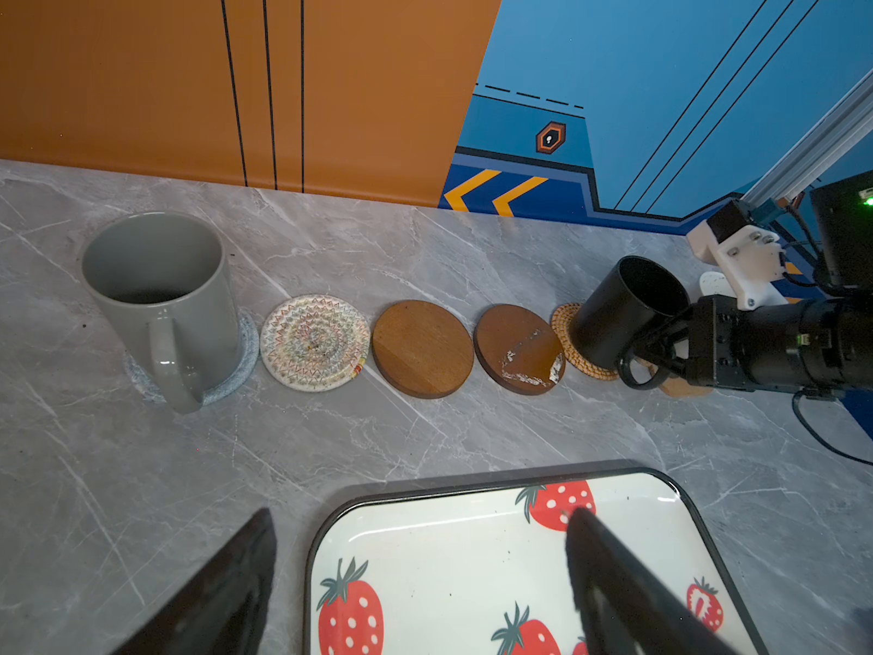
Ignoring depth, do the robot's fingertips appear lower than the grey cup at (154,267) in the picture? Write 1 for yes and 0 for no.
1
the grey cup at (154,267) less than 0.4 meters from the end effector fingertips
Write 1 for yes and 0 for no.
1
